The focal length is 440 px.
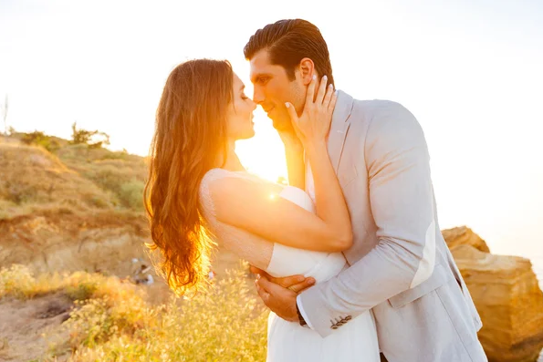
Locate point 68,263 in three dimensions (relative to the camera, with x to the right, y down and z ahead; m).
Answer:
(-6.56, 2.69, 14.10)

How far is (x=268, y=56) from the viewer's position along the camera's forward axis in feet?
8.59

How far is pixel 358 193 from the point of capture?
6.38 feet

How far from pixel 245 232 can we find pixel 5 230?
15.0m

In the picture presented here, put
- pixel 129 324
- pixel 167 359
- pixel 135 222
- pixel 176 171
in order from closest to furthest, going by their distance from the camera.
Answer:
pixel 176 171 → pixel 167 359 → pixel 129 324 → pixel 135 222

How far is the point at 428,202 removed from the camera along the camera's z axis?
1.76 meters

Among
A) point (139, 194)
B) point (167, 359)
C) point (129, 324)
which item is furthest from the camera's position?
point (139, 194)

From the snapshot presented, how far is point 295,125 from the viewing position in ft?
7.29

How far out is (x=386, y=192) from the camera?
1761 millimetres

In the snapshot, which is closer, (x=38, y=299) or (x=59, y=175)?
(x=38, y=299)

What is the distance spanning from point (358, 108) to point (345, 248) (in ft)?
2.12

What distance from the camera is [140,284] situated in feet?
40.3

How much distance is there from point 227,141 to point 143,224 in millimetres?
15956

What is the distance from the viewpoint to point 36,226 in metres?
14.8

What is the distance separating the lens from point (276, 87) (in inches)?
102

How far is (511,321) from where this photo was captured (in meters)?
7.31

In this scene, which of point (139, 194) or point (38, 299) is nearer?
point (38, 299)

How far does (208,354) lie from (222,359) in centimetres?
15

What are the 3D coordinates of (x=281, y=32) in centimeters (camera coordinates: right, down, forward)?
(6, -88, 258)

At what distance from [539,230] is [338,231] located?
33153mm

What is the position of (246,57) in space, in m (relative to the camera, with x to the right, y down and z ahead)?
(-0.16, -0.80, 2.83)

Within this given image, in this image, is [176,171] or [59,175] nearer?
[176,171]

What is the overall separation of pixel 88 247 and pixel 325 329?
48.5 feet
